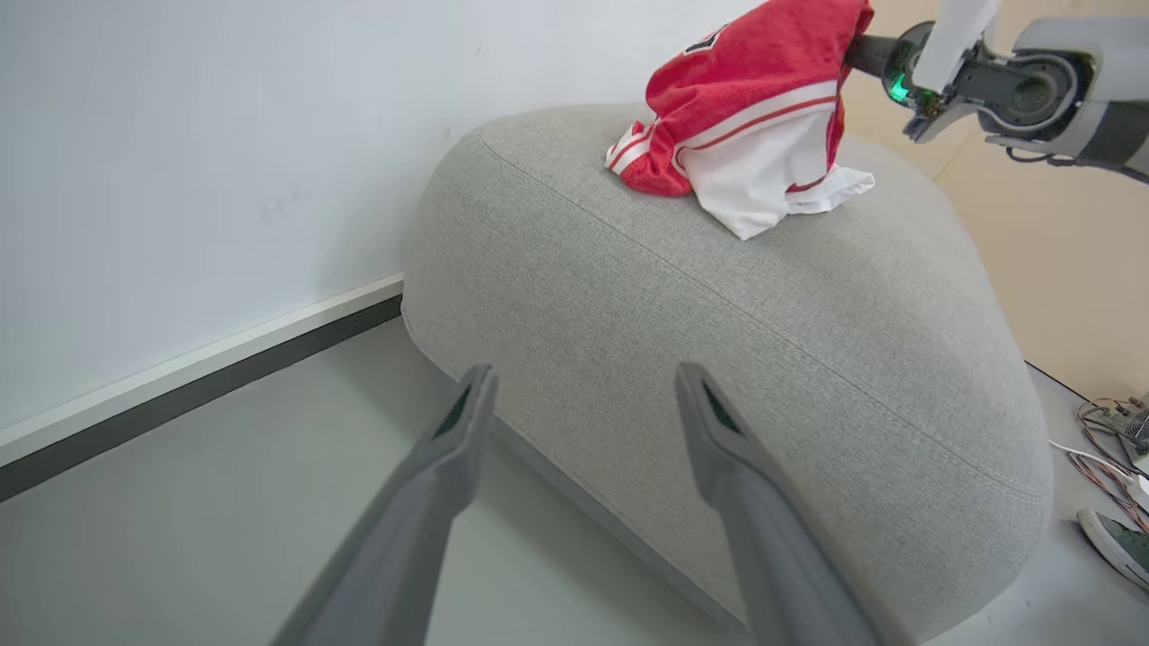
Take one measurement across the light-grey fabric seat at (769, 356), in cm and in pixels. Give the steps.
Actual size ~ 50.5 cm
Opposite edges: (490, 122), (1022, 569)
Size in the image = sqrt((1022 - 490)**2 + (569 - 122)**2) = 695 px
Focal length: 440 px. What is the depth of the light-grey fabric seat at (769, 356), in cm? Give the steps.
Depth = focal length * actual size / size in the image = 440 * 50.5 / 695 = 32.0 cm
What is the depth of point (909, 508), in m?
0.264
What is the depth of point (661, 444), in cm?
33.1
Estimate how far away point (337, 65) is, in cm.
37.1
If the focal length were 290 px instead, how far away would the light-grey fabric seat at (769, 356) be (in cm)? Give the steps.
Depth = focal length * actual size / size in the image = 290 * 50.5 / 695 = 21.1 cm
